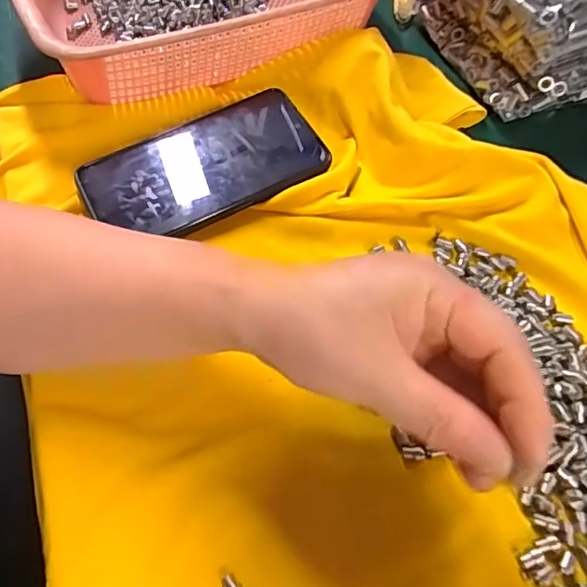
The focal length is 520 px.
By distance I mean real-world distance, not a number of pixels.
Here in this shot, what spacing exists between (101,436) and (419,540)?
159 mm

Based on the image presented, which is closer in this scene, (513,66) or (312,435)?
(312,435)

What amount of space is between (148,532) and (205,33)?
0.291m

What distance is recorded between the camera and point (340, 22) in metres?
0.380

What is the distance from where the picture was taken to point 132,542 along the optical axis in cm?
24.7

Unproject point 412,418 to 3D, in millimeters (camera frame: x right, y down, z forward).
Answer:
(39, 41, 202)

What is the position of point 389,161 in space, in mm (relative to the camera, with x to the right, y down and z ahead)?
(61, -92, 360)

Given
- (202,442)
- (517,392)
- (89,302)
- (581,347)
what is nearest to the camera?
(517,392)

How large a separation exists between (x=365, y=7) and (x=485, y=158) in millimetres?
145

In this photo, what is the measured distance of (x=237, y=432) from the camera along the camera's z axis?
0.274 meters

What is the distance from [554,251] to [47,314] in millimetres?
301

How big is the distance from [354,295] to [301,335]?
0.083 ft

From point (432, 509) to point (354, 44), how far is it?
28.7 cm

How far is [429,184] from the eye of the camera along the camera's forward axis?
35.3 cm

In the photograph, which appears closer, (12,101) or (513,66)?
(12,101)

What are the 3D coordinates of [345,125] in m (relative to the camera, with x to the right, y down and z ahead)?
(0.035, -0.123, 0.374)

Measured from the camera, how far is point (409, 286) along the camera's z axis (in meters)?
0.206

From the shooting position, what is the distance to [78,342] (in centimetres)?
24.0

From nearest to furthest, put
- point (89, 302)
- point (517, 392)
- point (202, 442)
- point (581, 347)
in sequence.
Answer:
1. point (517, 392)
2. point (89, 302)
3. point (202, 442)
4. point (581, 347)

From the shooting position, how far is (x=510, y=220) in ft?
1.162

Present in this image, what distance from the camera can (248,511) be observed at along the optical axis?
0.858 feet

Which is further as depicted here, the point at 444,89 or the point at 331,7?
the point at 444,89

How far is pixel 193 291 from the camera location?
222 millimetres
